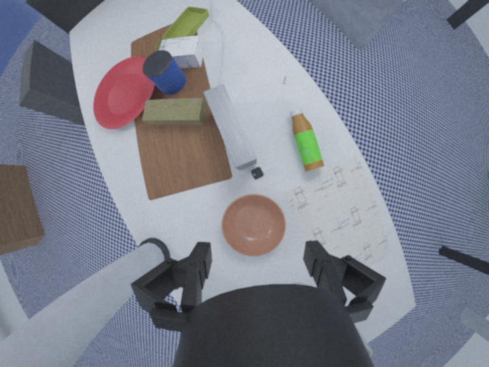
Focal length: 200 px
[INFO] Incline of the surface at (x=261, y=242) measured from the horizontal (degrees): 45
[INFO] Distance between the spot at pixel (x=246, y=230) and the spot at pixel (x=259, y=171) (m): 0.14
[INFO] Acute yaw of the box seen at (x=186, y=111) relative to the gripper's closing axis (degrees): 5
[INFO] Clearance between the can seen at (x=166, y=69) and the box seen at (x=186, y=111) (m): 0.03
